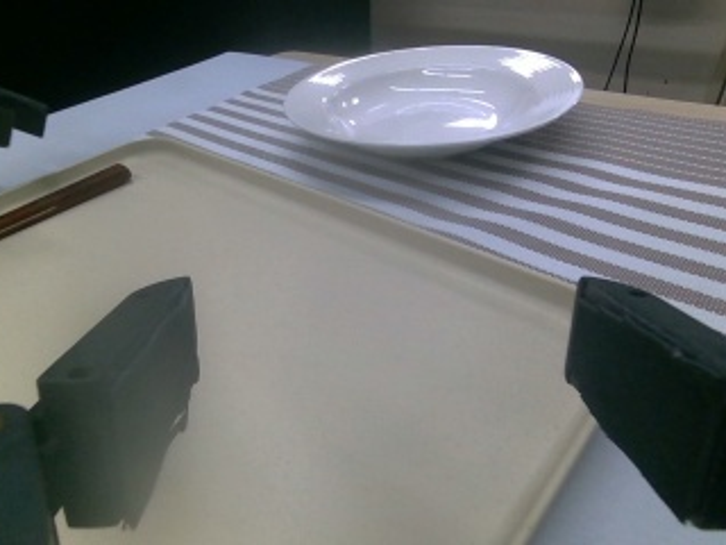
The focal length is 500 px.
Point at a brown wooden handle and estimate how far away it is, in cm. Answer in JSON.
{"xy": [110, 178], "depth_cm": 35.0}
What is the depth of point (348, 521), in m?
0.148
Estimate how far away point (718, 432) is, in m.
0.064
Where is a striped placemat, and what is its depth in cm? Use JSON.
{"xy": [643, 198], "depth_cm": 27.3}
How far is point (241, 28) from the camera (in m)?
1.027
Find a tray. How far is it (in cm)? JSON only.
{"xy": [389, 428], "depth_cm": 17.3}
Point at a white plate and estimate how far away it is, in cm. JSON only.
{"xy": [427, 101], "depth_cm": 39.9}
